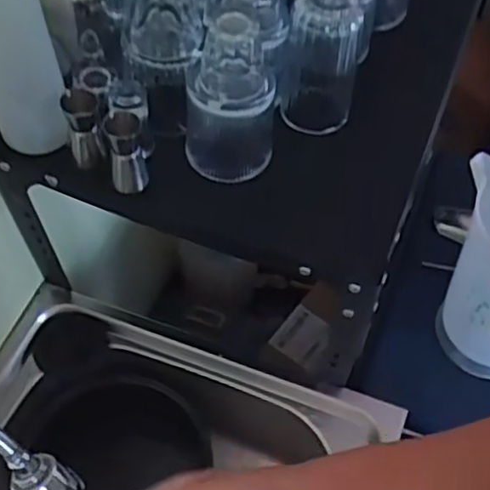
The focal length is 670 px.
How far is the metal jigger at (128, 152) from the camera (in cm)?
61.4
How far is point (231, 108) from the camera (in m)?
0.573
